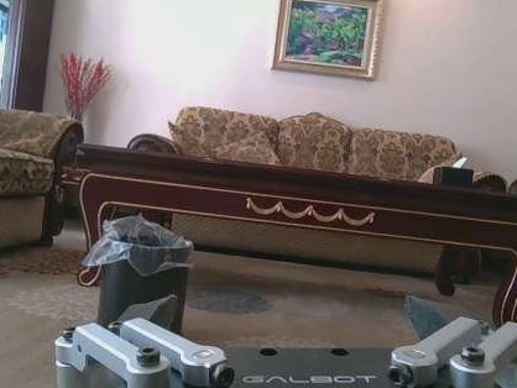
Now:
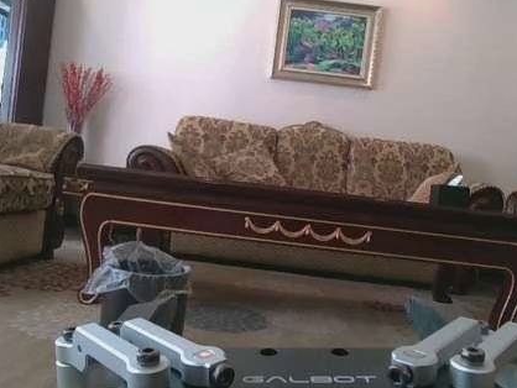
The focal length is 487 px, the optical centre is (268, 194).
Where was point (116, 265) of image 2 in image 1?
[117, 237]
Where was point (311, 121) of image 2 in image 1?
[312, 112]
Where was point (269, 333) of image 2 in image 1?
[271, 314]
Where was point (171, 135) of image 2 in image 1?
[171, 125]
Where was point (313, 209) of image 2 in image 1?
[316, 189]
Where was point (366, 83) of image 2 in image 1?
[367, 74]
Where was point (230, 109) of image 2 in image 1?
[231, 100]
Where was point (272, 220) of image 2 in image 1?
[274, 201]
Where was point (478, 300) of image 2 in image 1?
[481, 289]
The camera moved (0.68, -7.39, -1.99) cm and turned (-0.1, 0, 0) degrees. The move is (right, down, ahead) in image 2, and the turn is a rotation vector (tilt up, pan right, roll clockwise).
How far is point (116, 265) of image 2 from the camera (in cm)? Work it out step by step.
Match in image 1: (117, 237)
Lens distortion: small
Corrected for the turn = (117, 237) rotated by (0.1, 0, 0) degrees = (117, 236)
Parallax in y = 236 - 265 = -29 px
Pixels from centre = 236 - 194 = 42 px
Depth = (focal length * move down - pixels from centre * move ahead) / parallax = (487 * (-7.39) - 42 * (-1.99)) / (-29) = (-3598.93 - (-83.58)) / (-29) = -3515.35 / (-29) = 121.2 cm
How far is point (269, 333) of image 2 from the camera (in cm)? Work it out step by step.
Match in image 1: (271, 314)
Lens distortion: small
Corrected for the turn = (271, 314) rotated by (0.1, 0, 0) degrees = (271, 313)
Parallax in y = 313 - 333 = -20 px
Pixels from centre = 313 - 194 = 119 px
Depth = (focal length * move down - pixels from centre * move ahead) / parallax = (487 * (-7.39) - 119 * (-1.99)) / (-20) = (-3598.93 - (-236.81)) / (-20) = -3362.12 / (-20) = 168.1 cm
